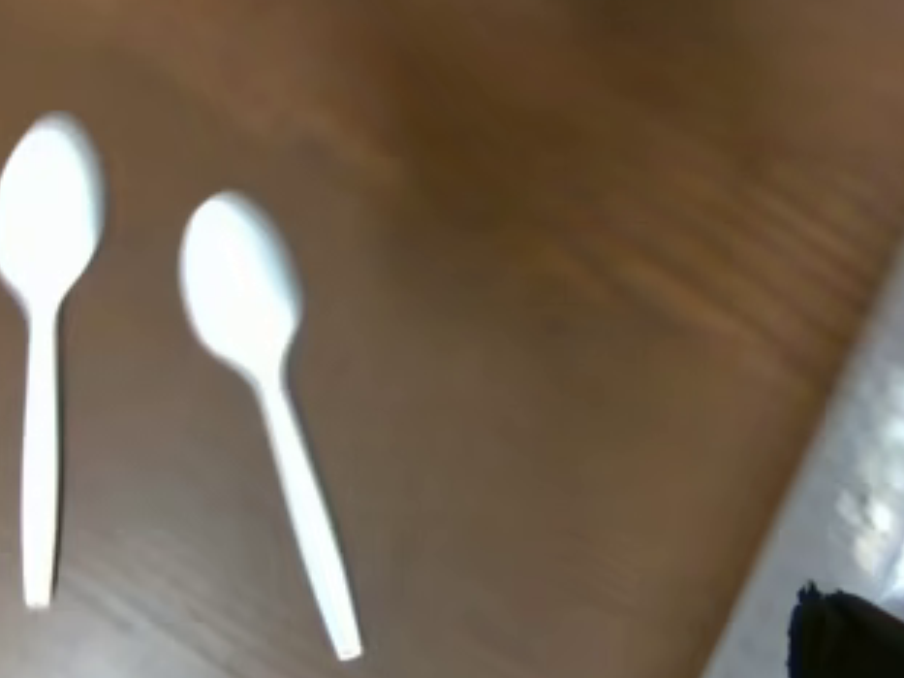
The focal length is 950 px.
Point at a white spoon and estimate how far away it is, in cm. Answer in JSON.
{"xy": [239, 292], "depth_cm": 33.9}
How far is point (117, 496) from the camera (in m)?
0.332
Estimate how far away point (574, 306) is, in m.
0.346
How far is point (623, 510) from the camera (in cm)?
34.1
